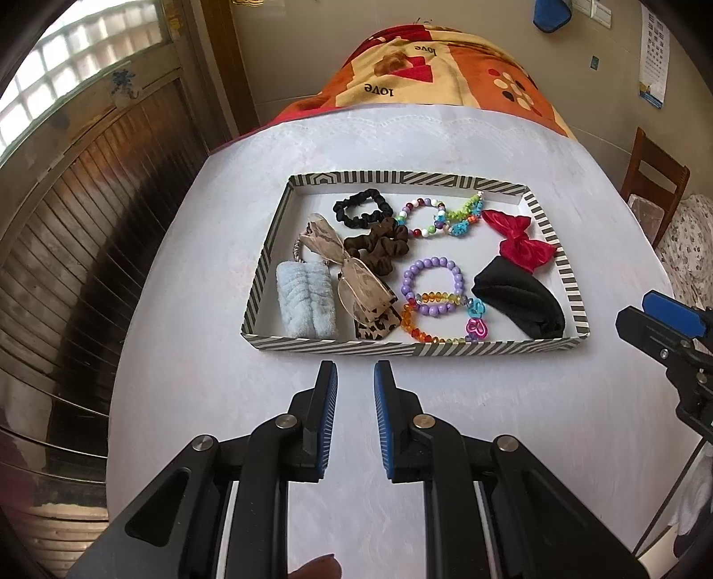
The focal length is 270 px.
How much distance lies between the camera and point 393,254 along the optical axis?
27.7cm

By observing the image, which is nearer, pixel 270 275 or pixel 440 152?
pixel 270 275

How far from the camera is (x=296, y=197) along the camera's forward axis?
1.142ft

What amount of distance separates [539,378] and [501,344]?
2.82 inches

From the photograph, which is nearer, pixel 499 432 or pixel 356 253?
pixel 499 432

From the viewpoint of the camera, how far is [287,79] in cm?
57.0

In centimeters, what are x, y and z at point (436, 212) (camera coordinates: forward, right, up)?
(32.6, 10.1, 10.9)

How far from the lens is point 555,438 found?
18.3 centimetres

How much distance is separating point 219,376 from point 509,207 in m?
0.42

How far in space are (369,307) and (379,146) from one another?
27.0 centimetres

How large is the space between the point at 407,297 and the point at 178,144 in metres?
0.58

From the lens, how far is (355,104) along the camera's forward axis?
0.39 metres

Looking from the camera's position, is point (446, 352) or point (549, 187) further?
point (549, 187)

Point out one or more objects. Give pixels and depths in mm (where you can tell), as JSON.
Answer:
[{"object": "beige ribbon bow", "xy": [352, 272], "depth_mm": 248}, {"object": "brown scrunchie", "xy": [379, 245], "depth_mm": 277}, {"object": "striped shallow tray", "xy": [414, 348], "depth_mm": 213}, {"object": "wooden chair", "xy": [655, 178]}, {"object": "red bow", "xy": [519, 241], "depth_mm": 272}, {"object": "orange patterned blanket", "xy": [445, 76], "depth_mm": 380}]

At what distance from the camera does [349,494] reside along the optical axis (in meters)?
0.18

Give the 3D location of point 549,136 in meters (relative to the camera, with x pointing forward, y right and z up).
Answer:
(0.360, 0.374, 0.315)

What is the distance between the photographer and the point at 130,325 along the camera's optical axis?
0.880 ft

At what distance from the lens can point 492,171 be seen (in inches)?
13.81
